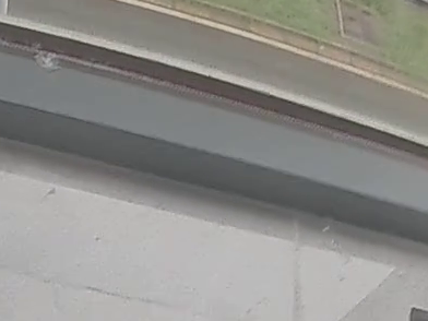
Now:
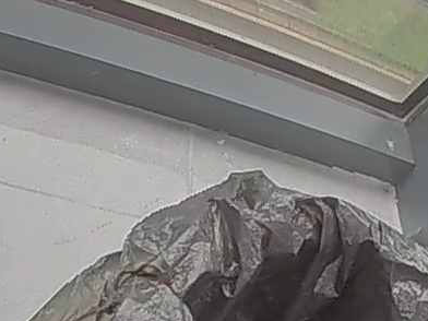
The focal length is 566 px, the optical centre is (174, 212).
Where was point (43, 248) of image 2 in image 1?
out of view
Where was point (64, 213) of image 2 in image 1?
out of view
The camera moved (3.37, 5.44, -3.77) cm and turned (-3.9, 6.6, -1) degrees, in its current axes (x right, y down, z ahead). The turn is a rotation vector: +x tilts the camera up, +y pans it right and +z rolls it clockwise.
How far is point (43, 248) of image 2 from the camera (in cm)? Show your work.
Same point in image 1: out of view, so can't triangulate
Depth ≈ 45.1 cm
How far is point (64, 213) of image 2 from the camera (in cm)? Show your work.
Same point in image 1: out of view, so can't triangulate
Depth ≈ 47.6 cm
